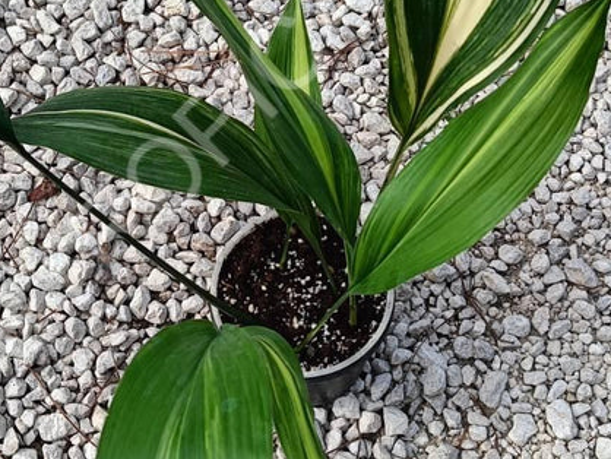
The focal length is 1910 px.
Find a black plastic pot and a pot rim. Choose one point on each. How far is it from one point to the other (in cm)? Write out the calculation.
Black plastic pot: pixel (339, 370), depth ≈ 143.9 cm
Pot rim: pixel (309, 370), depth ≈ 143.9 cm
Offset across the image ≈ 2.4 cm
Depth offset = 143.9 - 143.9 = 0.0 cm
Distance = √(offset across the image² + depth offset²) = √(2.4² + 0.0²) = 2.4 cm
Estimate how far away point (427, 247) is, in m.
1.225
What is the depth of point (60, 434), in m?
1.513
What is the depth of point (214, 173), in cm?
128.9
